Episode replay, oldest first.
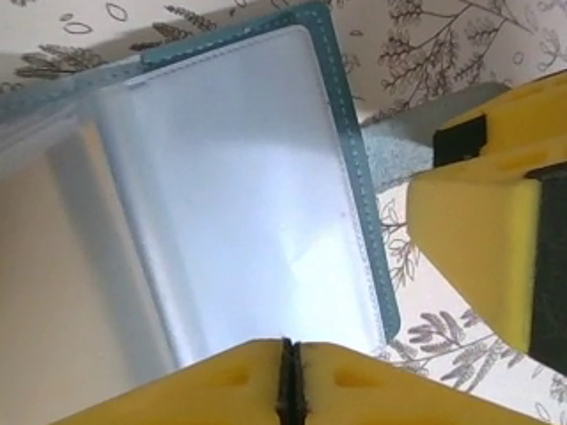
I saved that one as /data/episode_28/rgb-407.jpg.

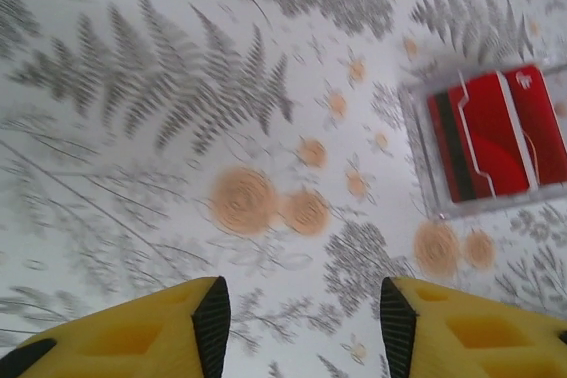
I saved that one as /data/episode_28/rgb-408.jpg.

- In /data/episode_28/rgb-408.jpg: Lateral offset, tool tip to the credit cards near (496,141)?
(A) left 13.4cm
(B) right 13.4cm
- (B)
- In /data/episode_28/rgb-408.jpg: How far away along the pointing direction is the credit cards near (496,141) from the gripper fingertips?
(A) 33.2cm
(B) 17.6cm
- (B)
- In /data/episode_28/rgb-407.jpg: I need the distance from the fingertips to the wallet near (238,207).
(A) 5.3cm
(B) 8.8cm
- (B)
